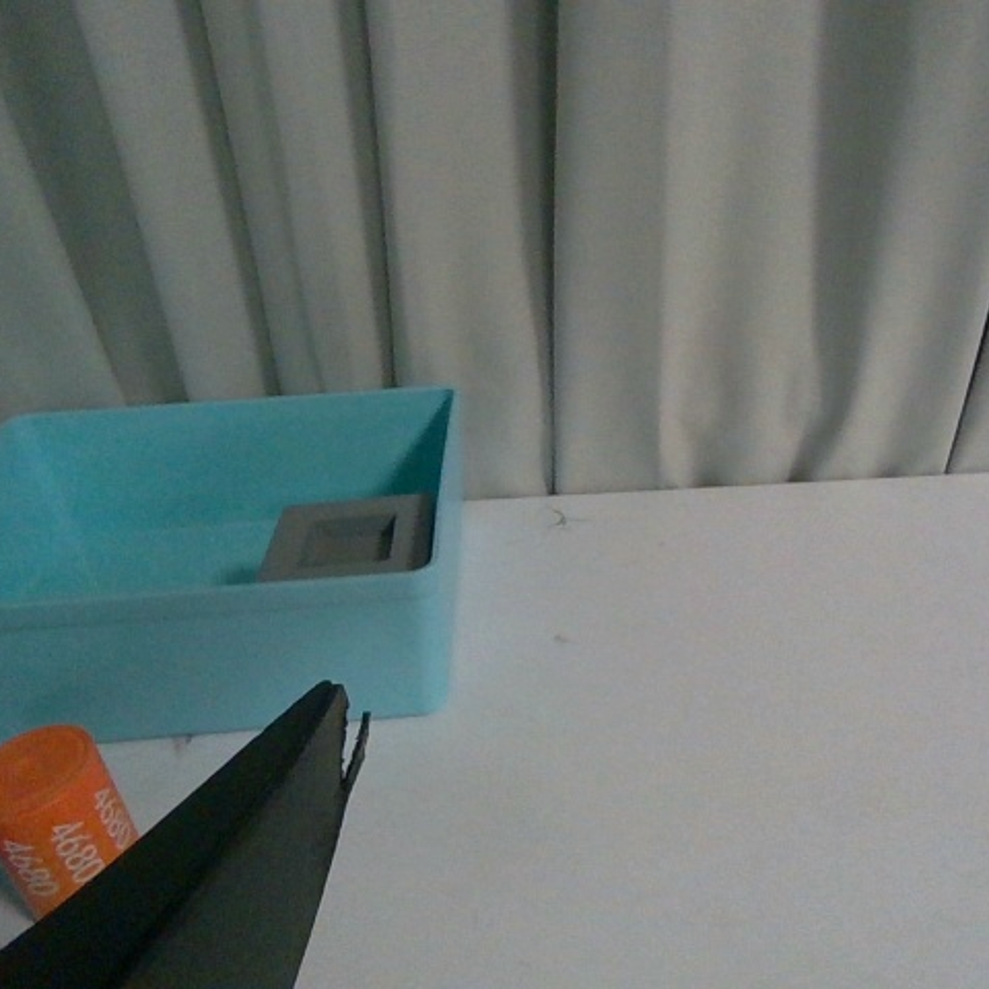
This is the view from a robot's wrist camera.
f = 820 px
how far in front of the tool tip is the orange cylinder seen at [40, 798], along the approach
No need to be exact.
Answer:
Approximately 0.14 meters.
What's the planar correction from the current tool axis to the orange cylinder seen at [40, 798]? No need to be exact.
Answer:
Move the gripper 0.22 meters left and 0.19 meters down.
